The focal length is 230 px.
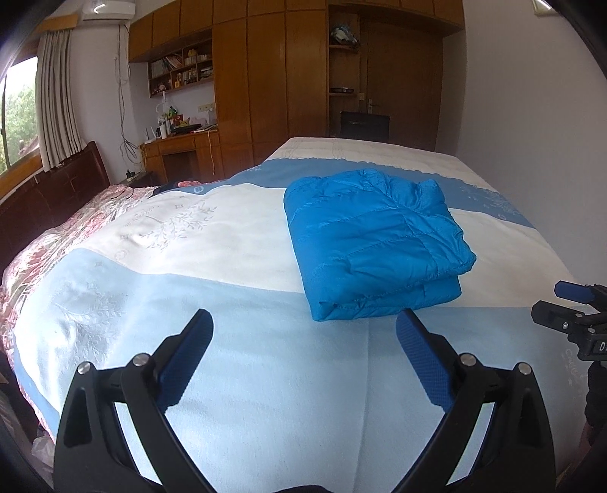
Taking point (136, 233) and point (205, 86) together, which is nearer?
point (136, 233)

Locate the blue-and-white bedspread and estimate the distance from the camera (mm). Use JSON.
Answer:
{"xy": [265, 379], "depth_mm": 207}

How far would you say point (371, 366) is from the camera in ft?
0.702

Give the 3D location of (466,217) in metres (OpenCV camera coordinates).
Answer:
(0.375, -0.075, 0.436)

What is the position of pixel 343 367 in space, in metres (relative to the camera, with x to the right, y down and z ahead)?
(0.042, 0.121, 0.216)

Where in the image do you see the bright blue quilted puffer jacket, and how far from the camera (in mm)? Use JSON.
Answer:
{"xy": [374, 242], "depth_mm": 249}

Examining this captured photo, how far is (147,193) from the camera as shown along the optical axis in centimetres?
135.5

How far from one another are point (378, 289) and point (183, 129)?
2.916m

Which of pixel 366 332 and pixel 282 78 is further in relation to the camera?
pixel 282 78

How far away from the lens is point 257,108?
174.3 centimetres

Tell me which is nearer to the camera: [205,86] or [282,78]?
[282,78]

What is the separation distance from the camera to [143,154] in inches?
84.70

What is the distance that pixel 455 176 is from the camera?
685 mm

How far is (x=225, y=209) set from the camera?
18.85 inches

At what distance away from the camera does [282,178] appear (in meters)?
0.608

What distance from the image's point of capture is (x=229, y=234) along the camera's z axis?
1.315 feet

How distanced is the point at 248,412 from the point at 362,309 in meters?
0.164

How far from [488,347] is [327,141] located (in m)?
1.060

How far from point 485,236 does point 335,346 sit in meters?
0.394
